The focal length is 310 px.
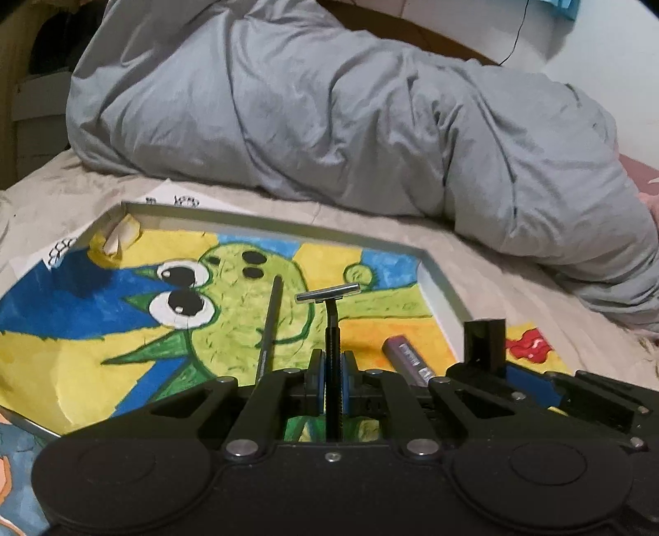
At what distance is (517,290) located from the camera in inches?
16.12

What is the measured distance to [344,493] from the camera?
0.154ft

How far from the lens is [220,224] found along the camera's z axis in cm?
30.7

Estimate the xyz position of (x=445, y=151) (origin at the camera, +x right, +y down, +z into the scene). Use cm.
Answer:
(17.0, -20.2, 41.5)

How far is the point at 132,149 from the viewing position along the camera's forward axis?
38.5cm

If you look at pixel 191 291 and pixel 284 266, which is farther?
pixel 284 266

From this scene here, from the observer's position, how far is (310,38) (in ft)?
1.47

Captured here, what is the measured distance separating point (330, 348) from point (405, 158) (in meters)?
0.34

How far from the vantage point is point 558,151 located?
14.39 inches

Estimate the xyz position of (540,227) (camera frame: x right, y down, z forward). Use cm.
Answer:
(30.8, -8.4, 37.7)

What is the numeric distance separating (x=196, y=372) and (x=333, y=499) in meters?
0.17

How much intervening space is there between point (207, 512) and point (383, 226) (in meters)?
0.45

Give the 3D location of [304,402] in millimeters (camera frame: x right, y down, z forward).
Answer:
(-9, 39, 98)

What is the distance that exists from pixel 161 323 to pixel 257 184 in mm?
298

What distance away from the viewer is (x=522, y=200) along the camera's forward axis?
38.1 cm

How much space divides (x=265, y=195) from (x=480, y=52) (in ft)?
3.74

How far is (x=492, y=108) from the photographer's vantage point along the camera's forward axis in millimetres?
482

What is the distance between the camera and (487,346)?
150 millimetres

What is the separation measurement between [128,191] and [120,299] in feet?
0.78

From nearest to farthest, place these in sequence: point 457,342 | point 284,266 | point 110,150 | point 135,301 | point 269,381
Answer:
point 269,381 → point 135,301 → point 457,342 → point 284,266 → point 110,150

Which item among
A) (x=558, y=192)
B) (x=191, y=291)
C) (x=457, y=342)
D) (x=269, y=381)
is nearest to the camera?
(x=269, y=381)

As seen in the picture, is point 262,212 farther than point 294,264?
Yes
